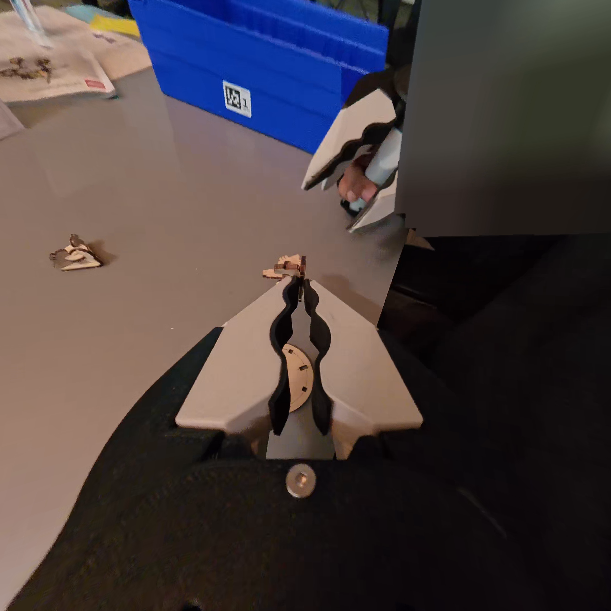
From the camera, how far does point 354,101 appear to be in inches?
6.83

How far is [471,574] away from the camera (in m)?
0.040

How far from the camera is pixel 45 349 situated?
0.177m

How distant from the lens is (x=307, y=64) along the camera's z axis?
275 mm

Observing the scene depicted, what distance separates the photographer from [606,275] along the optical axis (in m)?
0.164

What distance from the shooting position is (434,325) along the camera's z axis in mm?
324

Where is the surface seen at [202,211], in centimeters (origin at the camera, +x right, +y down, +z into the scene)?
(-10.7, -9.8, 26.9)

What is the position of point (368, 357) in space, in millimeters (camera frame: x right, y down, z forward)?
(21, 17, 84)

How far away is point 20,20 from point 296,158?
544 mm

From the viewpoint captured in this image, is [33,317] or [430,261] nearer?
[33,317]

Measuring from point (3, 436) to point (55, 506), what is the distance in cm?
5.4

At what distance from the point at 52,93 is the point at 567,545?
61.1 centimetres

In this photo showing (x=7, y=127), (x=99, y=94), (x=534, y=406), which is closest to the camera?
(x=534, y=406)

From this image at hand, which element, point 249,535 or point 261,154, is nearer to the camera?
point 249,535

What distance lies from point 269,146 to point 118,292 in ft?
0.899

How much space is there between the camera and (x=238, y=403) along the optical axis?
0.226 feet

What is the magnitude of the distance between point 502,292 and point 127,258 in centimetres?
33.1

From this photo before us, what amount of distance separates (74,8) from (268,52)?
565 millimetres

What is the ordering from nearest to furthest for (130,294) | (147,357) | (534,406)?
(534,406), (147,357), (130,294)

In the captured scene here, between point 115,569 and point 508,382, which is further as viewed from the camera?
point 508,382

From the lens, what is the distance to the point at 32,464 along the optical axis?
0.144 metres

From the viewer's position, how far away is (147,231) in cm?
24.4

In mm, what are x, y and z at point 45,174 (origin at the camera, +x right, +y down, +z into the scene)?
(-265, -134, 262)
